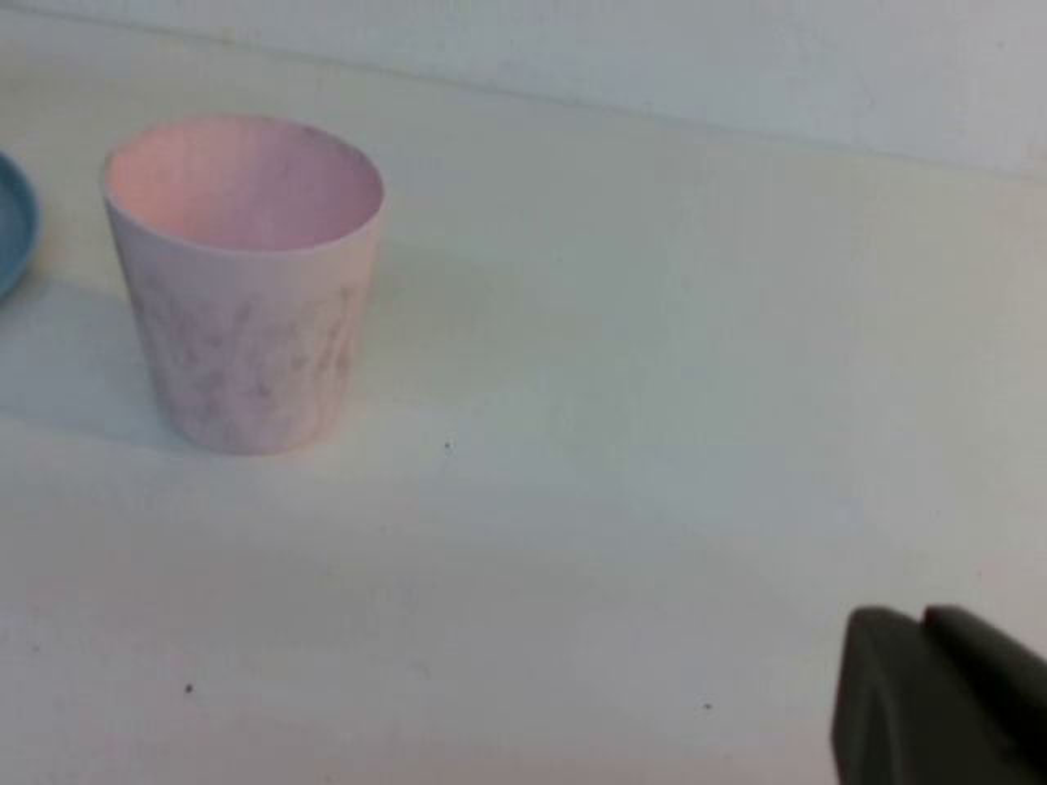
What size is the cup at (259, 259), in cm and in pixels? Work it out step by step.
Actual size ≈ 10.6 cm
Edges: (225, 116), (304, 443)
Size in the image = √((304 - 225)² + (443 - 116)²) = 336 px
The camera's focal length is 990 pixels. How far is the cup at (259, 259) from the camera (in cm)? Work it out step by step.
Distance from the camera = focal length × actual size / size in the image = 990 × 10.6 / 336 = 31.2 cm
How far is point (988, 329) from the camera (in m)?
0.470
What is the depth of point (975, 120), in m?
0.574
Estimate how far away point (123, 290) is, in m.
0.376
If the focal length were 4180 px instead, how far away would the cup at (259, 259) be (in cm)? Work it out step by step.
Distance from the camera = focal length × actual size / size in the image = 4180 × 10.6 / 336 = 131.9 cm
